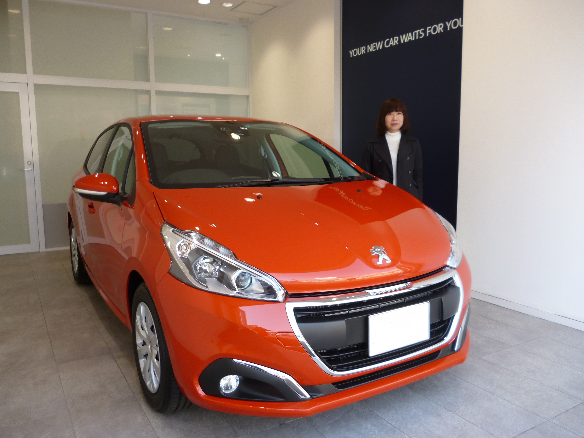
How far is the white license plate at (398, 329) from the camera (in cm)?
190.0
